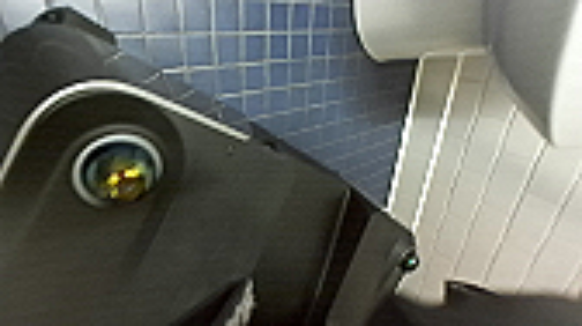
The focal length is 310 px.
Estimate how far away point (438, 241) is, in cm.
88.3
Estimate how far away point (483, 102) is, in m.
0.762
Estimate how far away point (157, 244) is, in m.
0.250
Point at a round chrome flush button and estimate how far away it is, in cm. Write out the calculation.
Position in the image: (119, 168)
Edge pixels: (117, 136), (117, 202)
Size in pixels = 202 - 136 = 66 px
True size ≈ 4.4 cm
Depth = focal length * true size / size in pixels = 310 * 4.4 / 66 = 20.7 cm
